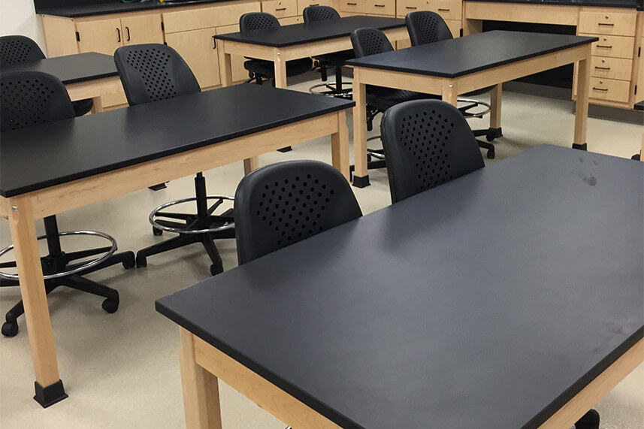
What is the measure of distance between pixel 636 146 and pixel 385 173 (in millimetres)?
1810

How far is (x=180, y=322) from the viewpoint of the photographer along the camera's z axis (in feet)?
4.42

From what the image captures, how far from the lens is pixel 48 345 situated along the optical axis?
2.25 meters

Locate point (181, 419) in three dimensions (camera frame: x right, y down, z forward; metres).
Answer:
(-0.45, 0.66, 2.19)

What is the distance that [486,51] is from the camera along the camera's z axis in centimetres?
413

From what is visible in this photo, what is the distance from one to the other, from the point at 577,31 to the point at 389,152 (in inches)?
164

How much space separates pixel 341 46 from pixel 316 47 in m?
0.26

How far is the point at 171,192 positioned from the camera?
168 inches

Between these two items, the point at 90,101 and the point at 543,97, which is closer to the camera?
the point at 90,101

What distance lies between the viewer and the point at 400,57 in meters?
4.02

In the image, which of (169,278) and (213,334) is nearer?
(213,334)

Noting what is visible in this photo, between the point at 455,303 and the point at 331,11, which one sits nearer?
the point at 455,303

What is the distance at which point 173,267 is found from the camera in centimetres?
326

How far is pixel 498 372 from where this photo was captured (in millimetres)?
1104

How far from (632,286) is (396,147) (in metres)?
0.87

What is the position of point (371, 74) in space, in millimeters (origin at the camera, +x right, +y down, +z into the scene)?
(288, -816, 3943)

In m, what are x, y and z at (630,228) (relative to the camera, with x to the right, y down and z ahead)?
(0.74, 0.03, 1.63)

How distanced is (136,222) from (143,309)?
3.39ft

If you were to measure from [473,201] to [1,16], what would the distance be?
17.0 feet

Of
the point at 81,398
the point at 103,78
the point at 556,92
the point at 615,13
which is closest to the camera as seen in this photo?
the point at 81,398

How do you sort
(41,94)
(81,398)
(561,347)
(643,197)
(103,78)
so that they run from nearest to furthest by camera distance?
(561,347), (643,197), (81,398), (41,94), (103,78)

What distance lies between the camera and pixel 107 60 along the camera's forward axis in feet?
13.9

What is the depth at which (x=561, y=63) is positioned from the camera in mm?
4324
